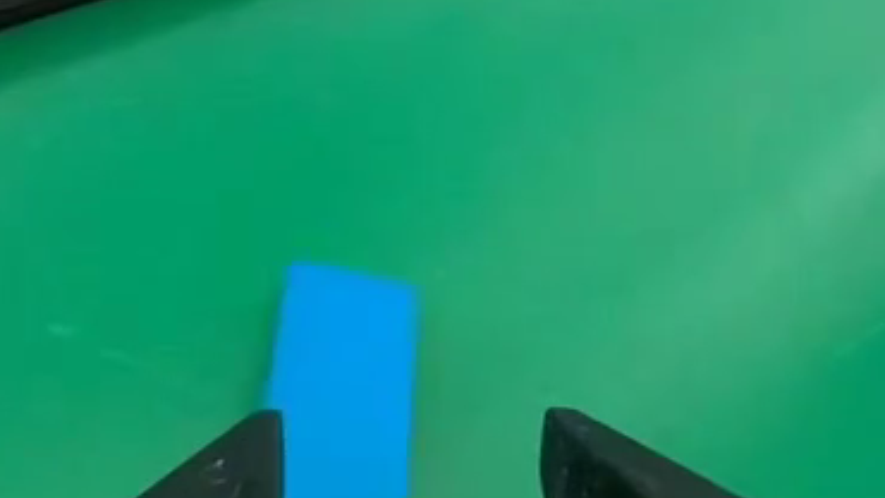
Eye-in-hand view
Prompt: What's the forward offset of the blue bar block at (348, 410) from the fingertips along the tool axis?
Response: 1.6 inches.

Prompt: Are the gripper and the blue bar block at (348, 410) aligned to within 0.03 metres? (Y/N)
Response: Y.

